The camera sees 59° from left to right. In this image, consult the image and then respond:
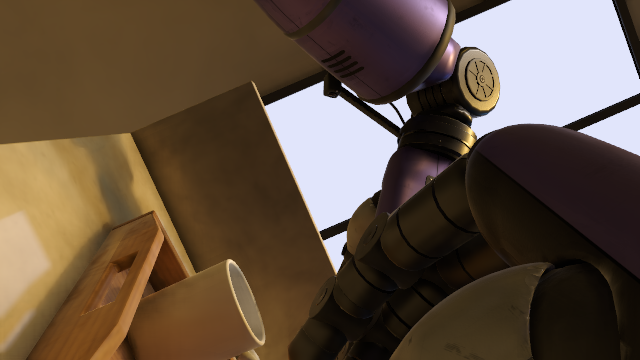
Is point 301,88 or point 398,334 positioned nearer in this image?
point 398,334

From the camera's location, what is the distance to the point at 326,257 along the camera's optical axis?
790 millimetres

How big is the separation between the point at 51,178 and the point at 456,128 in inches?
15.75

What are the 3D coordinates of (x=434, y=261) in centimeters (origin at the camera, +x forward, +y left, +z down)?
(25.7, -5.2, 3.7)

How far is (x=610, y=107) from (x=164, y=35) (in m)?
1.428

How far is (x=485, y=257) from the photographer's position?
254 millimetres

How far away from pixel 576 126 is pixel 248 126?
4.612 ft

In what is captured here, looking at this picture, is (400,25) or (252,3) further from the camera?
(252,3)

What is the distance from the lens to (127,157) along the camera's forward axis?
2.295 feet

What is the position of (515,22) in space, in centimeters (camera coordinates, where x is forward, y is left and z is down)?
(179.8, -61.8, -49.8)

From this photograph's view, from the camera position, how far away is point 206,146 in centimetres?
76.5

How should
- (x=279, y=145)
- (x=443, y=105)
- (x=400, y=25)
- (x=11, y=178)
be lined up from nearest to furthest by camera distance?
(x=11, y=178) → (x=400, y=25) → (x=443, y=105) → (x=279, y=145)

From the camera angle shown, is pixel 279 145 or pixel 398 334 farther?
pixel 279 145

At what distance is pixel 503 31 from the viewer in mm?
1799

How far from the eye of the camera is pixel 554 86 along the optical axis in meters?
1.826

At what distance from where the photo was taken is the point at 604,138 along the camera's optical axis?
1853 mm

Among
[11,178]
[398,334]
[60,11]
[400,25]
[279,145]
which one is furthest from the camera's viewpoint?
[60,11]

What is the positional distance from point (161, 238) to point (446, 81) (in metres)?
0.353

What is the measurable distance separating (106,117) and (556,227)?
5.886 ft

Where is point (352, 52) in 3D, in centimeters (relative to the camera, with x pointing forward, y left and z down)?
(56.7, -3.2, -12.7)

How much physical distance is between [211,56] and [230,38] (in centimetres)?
8.1

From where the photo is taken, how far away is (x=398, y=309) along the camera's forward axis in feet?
0.969

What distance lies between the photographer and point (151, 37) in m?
1.750
